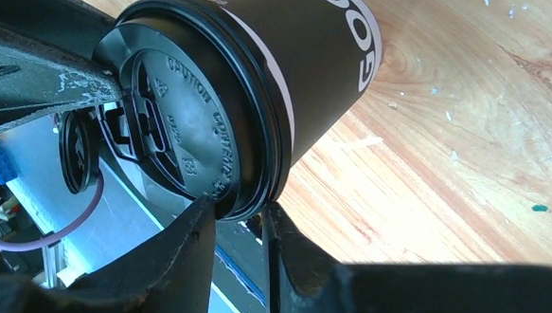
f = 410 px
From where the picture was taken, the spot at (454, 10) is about 18 cm away.
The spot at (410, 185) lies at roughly 23 cm from the camera.
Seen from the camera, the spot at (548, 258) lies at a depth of 20 cm.
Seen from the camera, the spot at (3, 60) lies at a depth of 13 cm.
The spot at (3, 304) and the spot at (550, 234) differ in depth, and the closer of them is the spot at (3, 304).
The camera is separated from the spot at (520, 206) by 20 cm.
